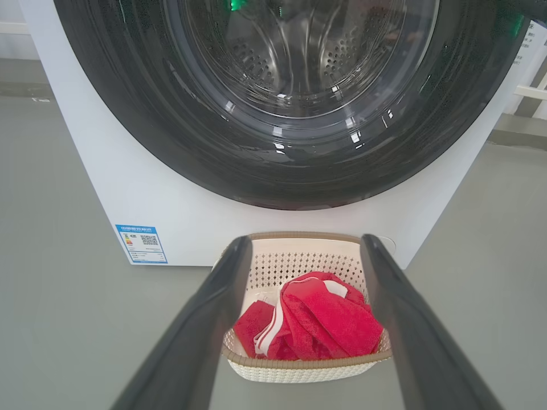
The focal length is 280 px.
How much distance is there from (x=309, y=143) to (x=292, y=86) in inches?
3.32

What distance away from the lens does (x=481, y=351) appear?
491 mm

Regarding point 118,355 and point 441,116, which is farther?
point 118,355

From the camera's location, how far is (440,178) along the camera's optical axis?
1.453 ft

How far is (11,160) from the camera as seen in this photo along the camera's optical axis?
3.042 ft

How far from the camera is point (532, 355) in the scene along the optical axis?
1.584 ft

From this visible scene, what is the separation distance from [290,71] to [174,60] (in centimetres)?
14.9

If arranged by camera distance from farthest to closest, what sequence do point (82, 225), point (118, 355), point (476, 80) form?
point (82, 225) → point (118, 355) → point (476, 80)

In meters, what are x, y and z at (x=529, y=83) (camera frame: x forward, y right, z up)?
(1.222, 1.271, 0.616)

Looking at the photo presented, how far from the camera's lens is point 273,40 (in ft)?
1.214

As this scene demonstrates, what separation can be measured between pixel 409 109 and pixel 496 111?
0.147 meters

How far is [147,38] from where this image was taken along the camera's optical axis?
1.061 feet

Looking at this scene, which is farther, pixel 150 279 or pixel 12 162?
pixel 12 162

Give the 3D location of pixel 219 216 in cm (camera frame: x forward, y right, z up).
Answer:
(50.7, -9.3, -2.2)

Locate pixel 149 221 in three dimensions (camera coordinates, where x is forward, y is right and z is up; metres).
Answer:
(0.520, -0.218, -0.030)

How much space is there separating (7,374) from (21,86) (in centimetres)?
125.1

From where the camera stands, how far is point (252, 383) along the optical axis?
17.68 inches

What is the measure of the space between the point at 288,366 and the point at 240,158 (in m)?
0.286

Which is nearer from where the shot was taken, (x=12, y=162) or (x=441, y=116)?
(x=441, y=116)

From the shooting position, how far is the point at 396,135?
36.5 centimetres

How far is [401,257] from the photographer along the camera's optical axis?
0.581 m

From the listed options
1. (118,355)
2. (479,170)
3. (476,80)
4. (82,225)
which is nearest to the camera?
(476,80)

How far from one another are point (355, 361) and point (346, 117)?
1.153 feet
